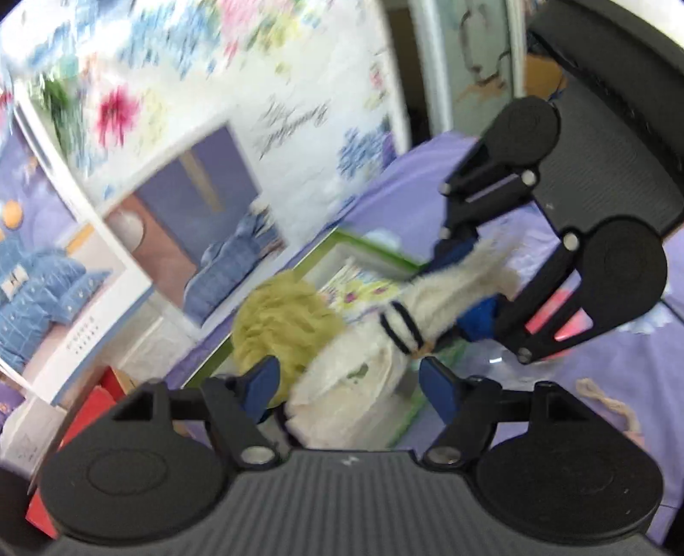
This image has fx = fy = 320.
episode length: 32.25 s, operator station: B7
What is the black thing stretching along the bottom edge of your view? It's a black gripper with two jointed fingers that have blue tips.
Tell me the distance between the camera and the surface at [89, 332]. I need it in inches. roughly 10.2 inches
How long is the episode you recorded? 32.25 s
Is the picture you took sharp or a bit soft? It's a bit soft, with fine details smeared.
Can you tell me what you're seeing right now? Two black grippers are around a fuzzy white item with dark bands, above a green-rimmed tray on a purple floral cloth, with printed boxes behind.
